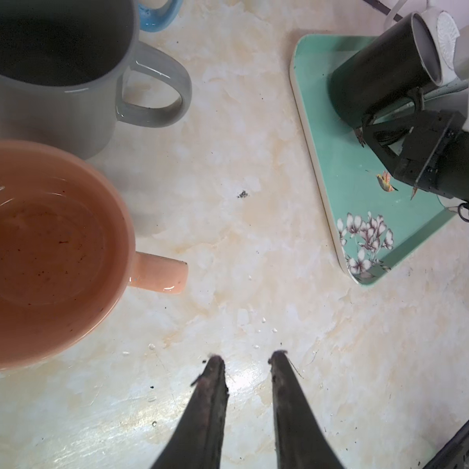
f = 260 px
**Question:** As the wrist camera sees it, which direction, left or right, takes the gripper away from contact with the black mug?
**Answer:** Left.

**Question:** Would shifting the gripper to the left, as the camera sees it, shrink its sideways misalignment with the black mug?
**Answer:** No.

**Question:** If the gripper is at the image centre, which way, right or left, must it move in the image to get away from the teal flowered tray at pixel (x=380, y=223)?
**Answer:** Left.

